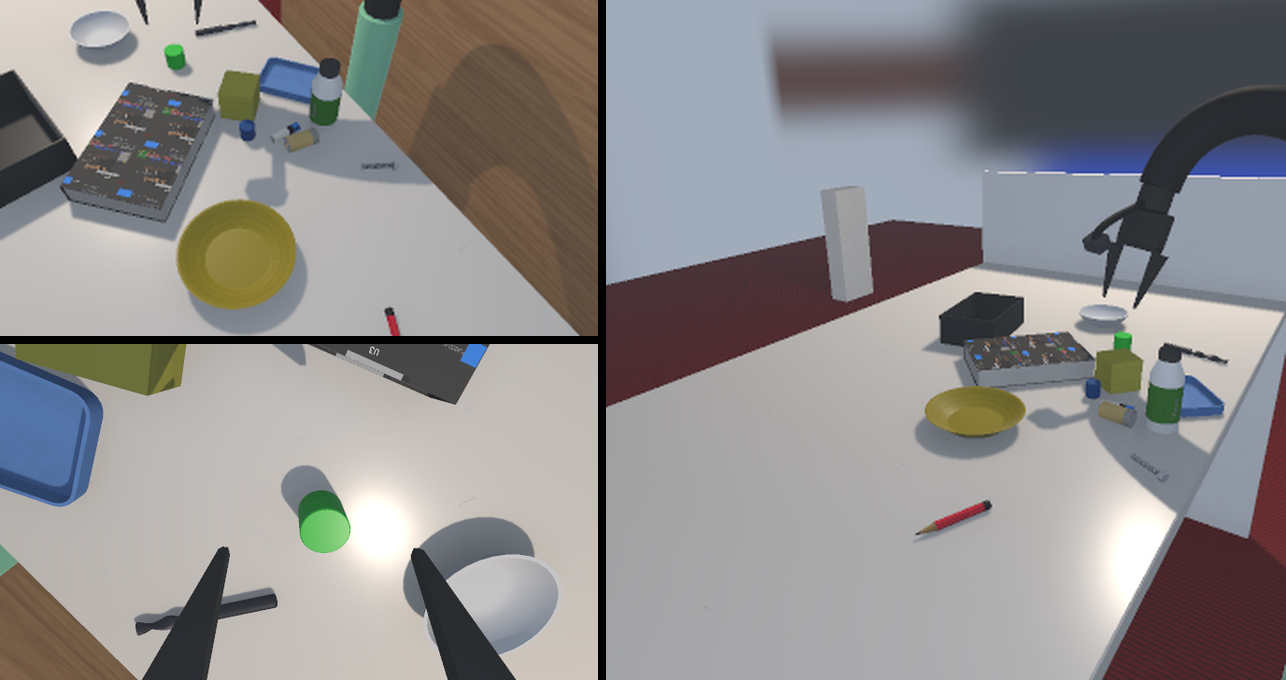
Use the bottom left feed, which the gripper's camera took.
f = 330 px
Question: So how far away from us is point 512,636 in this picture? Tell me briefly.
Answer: Relative to the camera, point 512,636 sits at a depth of 27.5 cm.

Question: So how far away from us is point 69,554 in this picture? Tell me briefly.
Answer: Relative to the camera, point 69,554 sits at a depth of 24.6 cm.

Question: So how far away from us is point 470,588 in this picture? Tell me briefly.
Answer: Relative to the camera, point 470,588 sits at a depth of 27.2 cm.

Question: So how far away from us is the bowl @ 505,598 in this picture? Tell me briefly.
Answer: Relative to the camera, the bowl @ 505,598 sits at a depth of 27.8 cm.

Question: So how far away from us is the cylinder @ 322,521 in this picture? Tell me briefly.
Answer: Relative to the camera, the cylinder @ 322,521 sits at a depth of 20.7 cm.

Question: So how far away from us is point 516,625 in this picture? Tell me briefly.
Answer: Relative to the camera, point 516,625 sits at a depth of 27.5 cm.

